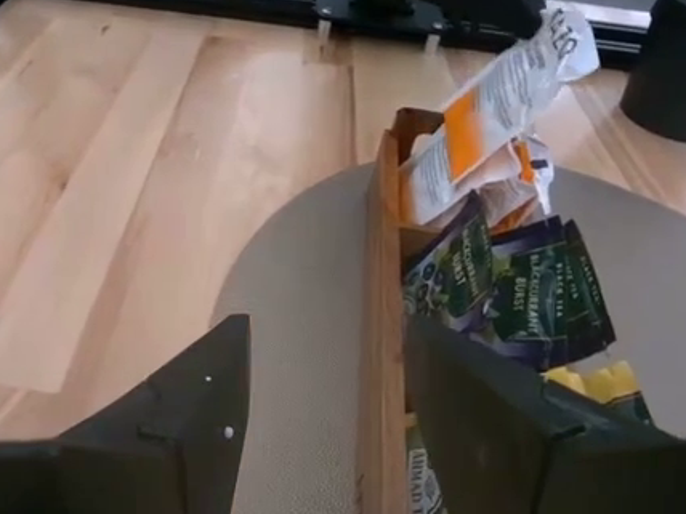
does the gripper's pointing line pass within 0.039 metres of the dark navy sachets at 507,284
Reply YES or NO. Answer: NO
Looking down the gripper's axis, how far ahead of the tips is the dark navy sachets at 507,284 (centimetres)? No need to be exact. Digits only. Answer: 10
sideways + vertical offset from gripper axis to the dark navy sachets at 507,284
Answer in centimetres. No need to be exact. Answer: right: 8, down: 4
